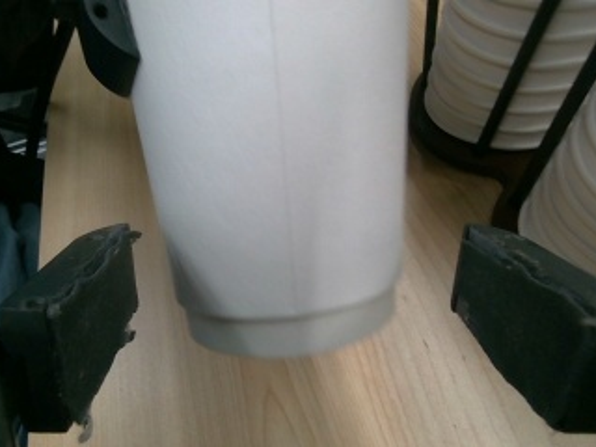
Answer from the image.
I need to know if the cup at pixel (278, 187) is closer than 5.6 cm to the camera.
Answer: No.
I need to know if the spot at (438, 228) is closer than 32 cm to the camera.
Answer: Yes.
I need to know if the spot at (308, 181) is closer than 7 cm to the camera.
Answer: No.
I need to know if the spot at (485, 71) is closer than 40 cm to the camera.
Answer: Yes.
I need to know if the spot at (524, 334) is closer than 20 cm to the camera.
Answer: Yes.
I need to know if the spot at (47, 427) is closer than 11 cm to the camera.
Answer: Yes.
